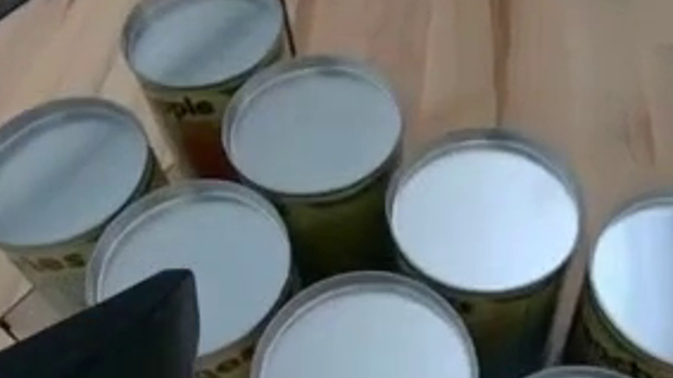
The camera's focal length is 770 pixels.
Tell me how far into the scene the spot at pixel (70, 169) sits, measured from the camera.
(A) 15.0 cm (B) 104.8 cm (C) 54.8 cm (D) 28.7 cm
D

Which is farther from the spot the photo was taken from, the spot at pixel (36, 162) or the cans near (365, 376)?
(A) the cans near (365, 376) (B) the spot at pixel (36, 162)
B

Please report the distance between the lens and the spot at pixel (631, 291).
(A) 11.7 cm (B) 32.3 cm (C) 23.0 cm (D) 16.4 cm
C

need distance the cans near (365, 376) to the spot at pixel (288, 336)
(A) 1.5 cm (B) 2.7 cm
B

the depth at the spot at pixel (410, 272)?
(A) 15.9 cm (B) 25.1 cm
B

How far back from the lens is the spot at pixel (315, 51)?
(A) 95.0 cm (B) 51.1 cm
B

